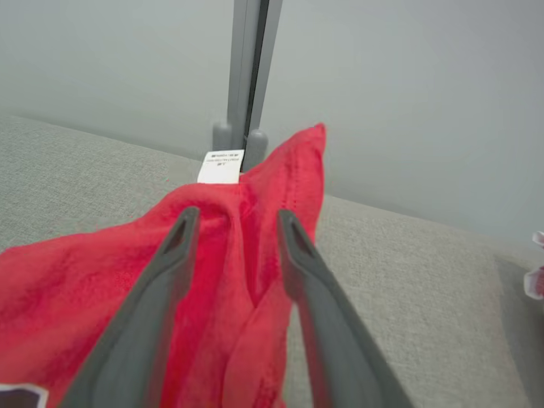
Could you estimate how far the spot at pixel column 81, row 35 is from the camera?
Estimated at 42.1cm.

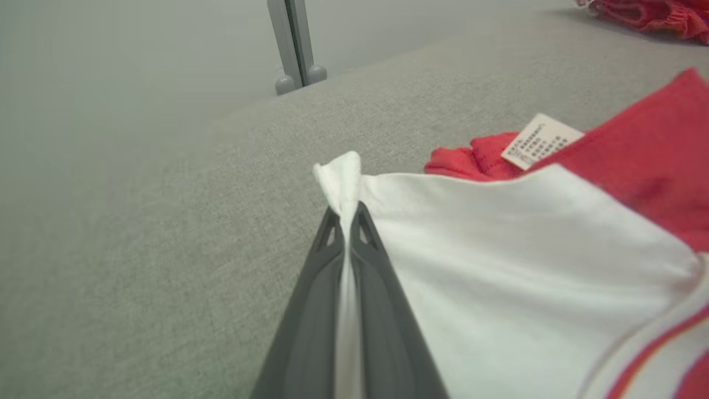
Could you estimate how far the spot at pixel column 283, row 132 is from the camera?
Estimated at 20.9cm.

